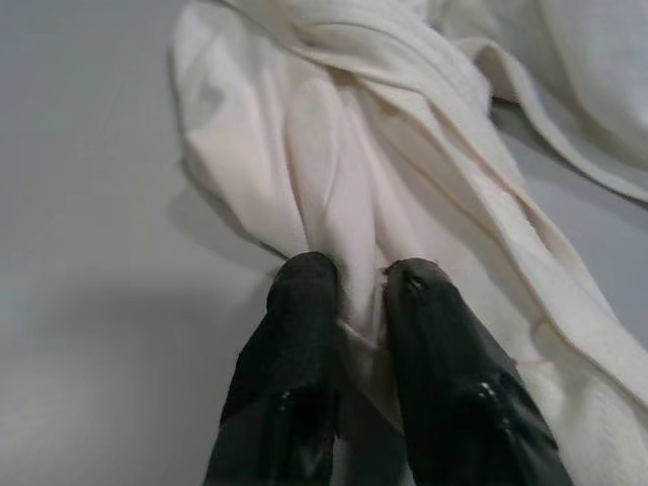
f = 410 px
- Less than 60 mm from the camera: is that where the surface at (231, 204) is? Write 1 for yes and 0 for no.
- 0
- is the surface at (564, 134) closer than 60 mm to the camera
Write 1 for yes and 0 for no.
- 0
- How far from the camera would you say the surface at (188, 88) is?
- 142 mm
